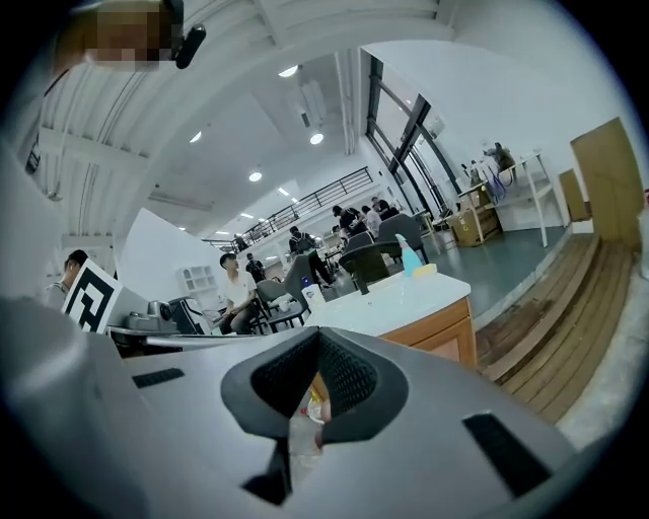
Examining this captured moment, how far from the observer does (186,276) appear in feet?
9.846

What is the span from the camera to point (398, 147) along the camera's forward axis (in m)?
3.621

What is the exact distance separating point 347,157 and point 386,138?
2340mm

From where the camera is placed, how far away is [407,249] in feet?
2.117

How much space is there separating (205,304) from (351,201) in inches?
235.91

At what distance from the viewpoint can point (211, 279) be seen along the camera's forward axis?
145.44 inches

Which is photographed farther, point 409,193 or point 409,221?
point 409,193

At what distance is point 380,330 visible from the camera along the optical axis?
0.391 metres

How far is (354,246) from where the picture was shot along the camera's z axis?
1.962 meters

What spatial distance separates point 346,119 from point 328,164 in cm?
221.3

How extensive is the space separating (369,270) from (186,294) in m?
4.006

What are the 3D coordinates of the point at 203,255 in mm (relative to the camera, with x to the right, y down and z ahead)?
(-3485, 43, 3824)

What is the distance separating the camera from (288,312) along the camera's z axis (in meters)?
1.206

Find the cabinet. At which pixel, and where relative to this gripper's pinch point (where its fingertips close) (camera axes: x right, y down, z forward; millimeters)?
(438, 334), offset (347, 181, 250)

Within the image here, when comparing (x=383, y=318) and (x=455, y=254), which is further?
(x=455, y=254)

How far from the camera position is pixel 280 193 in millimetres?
6453

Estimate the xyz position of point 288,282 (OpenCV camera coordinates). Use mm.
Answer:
(-243, 198, 1067)

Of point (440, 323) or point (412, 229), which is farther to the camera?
point (412, 229)
